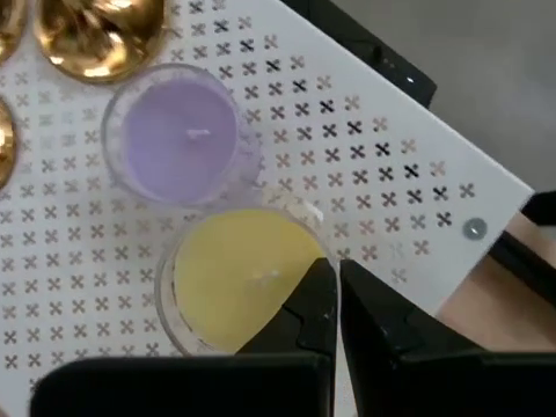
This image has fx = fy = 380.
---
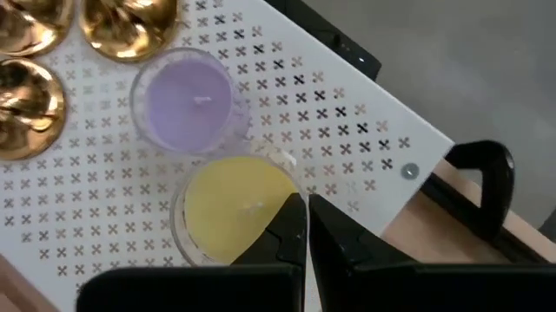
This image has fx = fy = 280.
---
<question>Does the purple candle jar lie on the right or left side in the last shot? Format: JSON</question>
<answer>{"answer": "left"}</answer>
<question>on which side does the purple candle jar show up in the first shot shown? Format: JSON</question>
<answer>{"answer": "left"}</answer>
